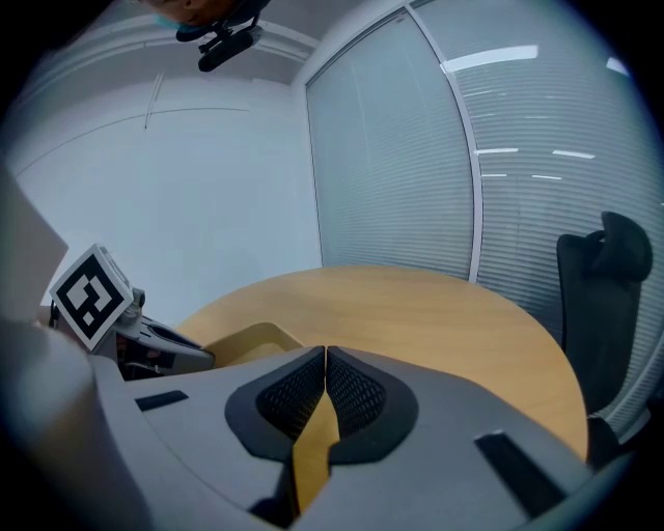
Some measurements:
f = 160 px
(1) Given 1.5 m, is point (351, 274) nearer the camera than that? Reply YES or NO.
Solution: YES
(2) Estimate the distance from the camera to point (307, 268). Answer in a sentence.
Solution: The image puts point (307, 268) at a depth of 1.345 m.
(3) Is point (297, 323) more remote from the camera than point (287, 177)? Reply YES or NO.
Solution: NO
